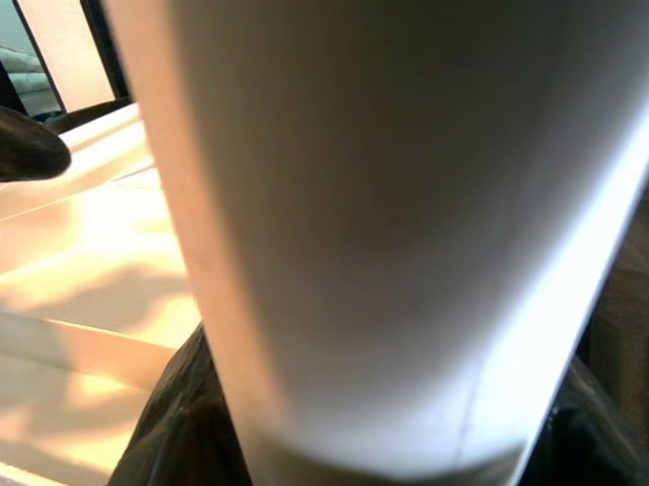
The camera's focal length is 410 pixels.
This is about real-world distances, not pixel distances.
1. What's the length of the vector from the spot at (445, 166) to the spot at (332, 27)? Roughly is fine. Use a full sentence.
Going straight from the spot at (445, 166) to the spot at (332, 27) covers 2 cm.
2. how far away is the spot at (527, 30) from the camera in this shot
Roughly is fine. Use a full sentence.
The z-distance from the camera to the spot at (527, 30) is 4 cm.
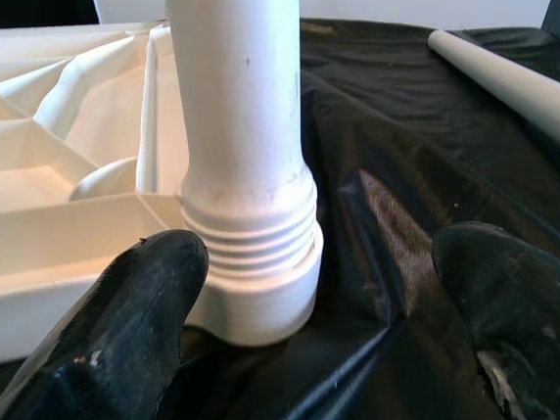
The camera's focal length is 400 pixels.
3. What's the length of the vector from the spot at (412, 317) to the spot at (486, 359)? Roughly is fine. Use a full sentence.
Going straight from the spot at (412, 317) to the spot at (486, 359) covers 5 cm.
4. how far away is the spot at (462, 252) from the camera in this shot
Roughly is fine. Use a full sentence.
The z-distance from the camera to the spot at (462, 252) is 8 cm.
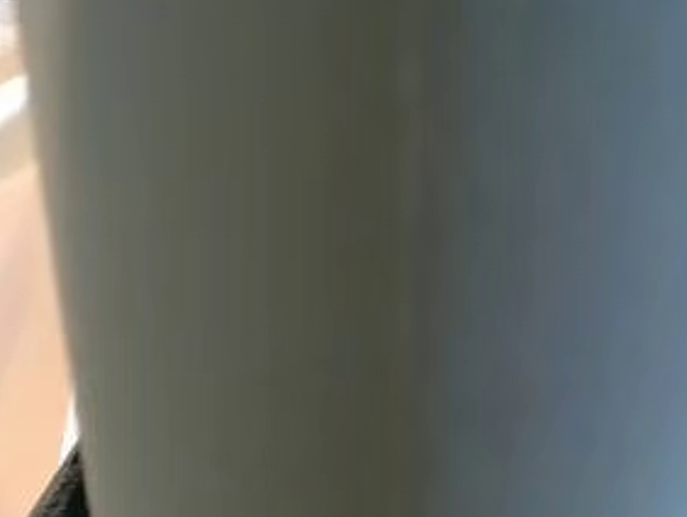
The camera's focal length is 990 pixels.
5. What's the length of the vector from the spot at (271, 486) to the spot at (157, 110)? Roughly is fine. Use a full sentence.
Going straight from the spot at (271, 486) to the spot at (157, 110) covers 2 cm.
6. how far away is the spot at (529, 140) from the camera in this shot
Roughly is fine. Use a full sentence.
The z-distance from the camera to the spot at (529, 140) is 5 cm.
